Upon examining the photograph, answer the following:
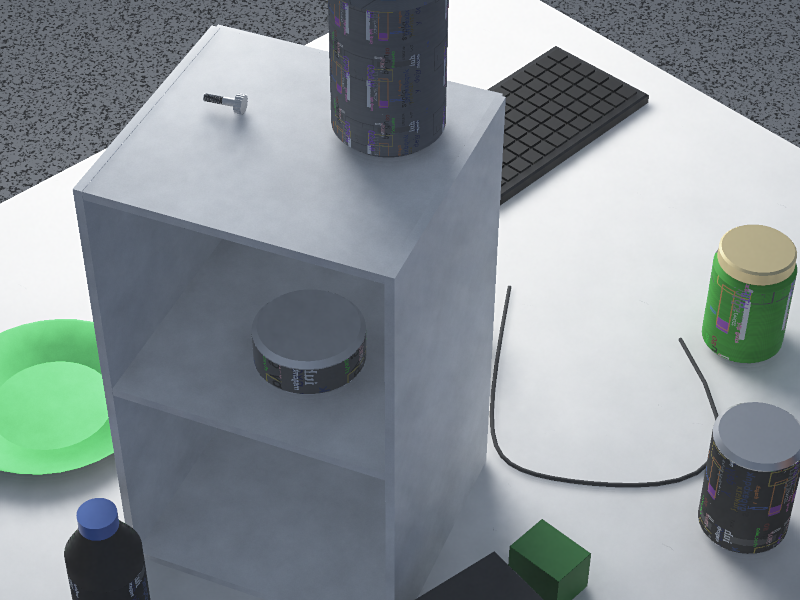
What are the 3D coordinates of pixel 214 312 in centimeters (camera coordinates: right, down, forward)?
(-14.4, 1.0, 138.7)

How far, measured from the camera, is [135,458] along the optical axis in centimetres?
140.2

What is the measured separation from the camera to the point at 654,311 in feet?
5.495

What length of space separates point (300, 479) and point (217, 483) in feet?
0.229

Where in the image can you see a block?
[550, 562]

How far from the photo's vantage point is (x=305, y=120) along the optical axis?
1255mm

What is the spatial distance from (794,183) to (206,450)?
676 millimetres

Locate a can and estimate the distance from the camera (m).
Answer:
[309,342], 1.313 m

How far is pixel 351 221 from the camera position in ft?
3.859

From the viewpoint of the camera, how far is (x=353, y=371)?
4.341ft

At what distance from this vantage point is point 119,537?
1.324 m

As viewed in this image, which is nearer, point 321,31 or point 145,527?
point 145,527

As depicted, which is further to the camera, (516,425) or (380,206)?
(516,425)

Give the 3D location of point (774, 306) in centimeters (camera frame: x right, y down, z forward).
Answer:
(32.8, 0.6, 157.3)

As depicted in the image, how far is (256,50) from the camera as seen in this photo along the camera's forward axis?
1.317 metres

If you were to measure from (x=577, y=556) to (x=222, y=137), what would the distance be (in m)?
0.442

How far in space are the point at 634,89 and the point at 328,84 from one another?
2.269ft

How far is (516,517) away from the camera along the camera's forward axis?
1492 mm

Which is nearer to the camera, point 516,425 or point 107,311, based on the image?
point 107,311
